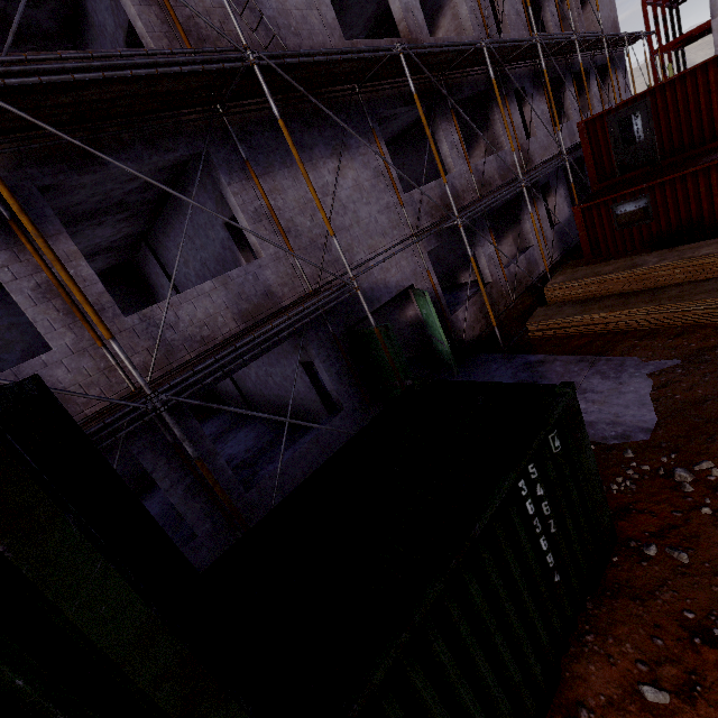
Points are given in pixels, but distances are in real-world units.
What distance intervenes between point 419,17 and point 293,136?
7107 mm

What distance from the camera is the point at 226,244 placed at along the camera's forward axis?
938 centimetres

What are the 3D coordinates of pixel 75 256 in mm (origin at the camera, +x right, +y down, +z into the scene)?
(-4491, -1627, 5691)

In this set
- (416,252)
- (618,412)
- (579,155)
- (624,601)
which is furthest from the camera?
(579,155)

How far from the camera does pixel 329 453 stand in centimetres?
855

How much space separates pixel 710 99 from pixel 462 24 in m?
8.57

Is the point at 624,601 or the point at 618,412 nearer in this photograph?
the point at 624,601

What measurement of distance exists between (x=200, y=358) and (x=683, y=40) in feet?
162

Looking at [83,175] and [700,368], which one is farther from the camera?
[700,368]

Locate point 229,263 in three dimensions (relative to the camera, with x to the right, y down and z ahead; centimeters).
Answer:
(-354, -262, 981)

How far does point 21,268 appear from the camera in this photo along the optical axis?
529cm

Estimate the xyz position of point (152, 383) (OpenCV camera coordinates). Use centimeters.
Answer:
(-350, 41, 607)

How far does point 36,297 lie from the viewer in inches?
212

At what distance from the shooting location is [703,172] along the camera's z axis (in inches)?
417

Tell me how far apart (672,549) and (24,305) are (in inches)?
371

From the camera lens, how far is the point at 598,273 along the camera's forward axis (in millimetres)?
10414

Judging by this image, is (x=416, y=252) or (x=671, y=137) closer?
(x=416, y=252)

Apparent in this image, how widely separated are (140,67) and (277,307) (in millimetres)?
4276

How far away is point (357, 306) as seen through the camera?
9.23 meters

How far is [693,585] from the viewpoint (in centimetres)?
411

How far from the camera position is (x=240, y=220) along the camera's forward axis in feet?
24.8

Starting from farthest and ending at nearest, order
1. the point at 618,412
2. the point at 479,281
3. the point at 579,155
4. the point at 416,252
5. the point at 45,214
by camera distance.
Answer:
the point at 579,155 > the point at 416,252 > the point at 479,281 > the point at 618,412 > the point at 45,214

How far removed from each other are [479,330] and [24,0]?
12.5 metres
